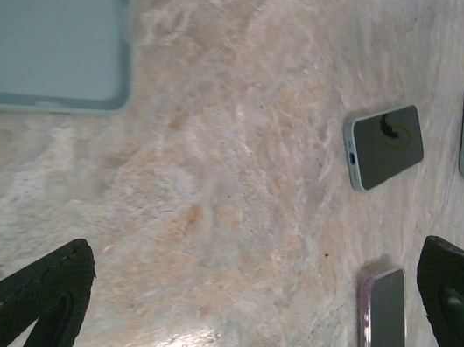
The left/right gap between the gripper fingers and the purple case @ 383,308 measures thirteen centimetres to the right.
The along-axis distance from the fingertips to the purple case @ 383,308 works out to fifteen centimetres.
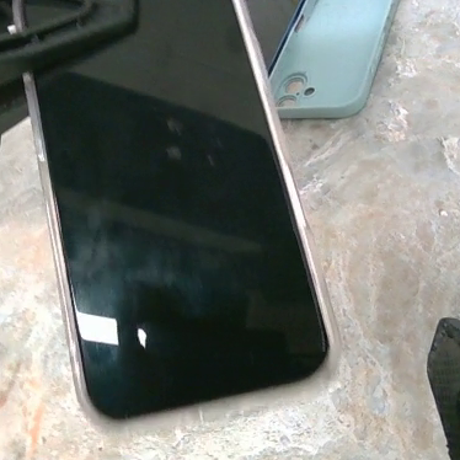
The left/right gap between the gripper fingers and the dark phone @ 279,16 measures six centimetres to the right.
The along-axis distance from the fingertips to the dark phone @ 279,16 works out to thirty-five centimetres.
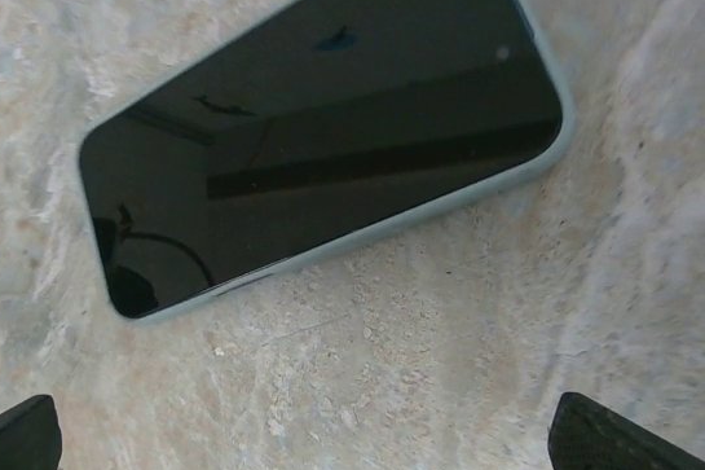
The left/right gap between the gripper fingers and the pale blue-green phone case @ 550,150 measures six centimetres to the right.
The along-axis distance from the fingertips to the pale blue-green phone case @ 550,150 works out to four centimetres.
